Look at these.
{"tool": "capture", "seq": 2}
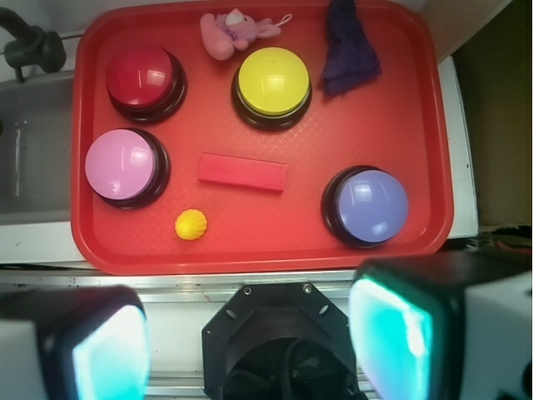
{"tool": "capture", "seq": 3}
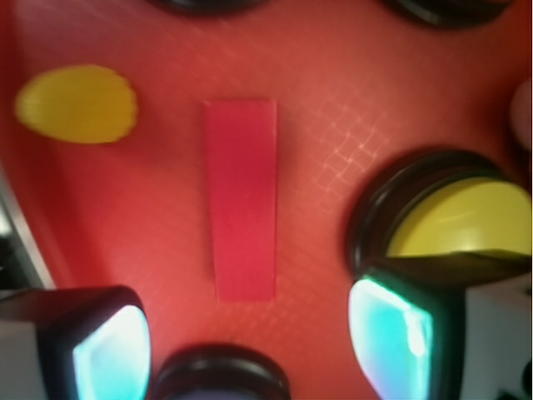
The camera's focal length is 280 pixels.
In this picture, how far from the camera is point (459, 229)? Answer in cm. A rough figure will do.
10 centimeters or so.
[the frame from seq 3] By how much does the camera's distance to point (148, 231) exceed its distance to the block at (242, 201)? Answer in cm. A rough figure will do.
Roughly 2 centimeters.
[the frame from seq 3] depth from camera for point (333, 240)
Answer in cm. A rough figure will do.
Somewhere near 14 centimeters.
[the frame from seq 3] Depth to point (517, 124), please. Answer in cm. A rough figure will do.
It's 11 centimeters away.
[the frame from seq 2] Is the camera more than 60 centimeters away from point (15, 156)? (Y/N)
N
